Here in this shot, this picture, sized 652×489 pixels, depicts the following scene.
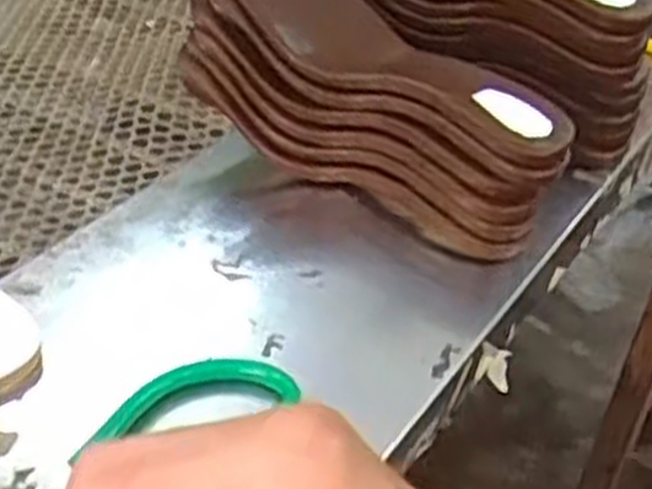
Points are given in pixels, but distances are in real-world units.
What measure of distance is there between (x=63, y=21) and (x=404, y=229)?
0.399 m

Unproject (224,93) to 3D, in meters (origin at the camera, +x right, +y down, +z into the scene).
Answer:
(-0.064, -0.095, 0.612)

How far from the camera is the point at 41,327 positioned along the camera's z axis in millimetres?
492

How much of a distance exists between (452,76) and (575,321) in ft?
3.791

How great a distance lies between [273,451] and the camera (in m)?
0.201

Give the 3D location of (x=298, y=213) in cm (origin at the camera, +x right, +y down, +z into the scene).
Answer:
(-1.7, -2.0, 62.3)

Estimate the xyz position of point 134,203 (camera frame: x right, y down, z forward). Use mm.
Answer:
(-117, -25, 592)

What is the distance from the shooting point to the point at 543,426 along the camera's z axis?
1.460 meters

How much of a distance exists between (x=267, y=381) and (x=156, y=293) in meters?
0.099

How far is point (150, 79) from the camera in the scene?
0.763 m

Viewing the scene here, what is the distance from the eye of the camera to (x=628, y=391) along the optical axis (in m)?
1.133

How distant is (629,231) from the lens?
1.779 meters

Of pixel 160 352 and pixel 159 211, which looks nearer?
pixel 160 352

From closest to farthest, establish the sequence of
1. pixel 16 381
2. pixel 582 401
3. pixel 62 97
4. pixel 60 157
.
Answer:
pixel 16 381 < pixel 60 157 < pixel 62 97 < pixel 582 401

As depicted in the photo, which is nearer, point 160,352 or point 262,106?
point 160,352

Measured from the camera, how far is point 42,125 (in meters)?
0.698

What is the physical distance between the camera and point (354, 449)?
0.204 m

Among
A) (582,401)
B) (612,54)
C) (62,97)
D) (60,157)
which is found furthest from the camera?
(582,401)

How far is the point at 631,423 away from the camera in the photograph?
1164 millimetres

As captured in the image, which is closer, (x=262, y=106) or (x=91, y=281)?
(x=91, y=281)

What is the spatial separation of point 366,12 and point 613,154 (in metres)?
0.190

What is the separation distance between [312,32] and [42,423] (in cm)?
27.0

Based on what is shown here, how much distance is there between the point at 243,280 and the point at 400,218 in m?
0.118
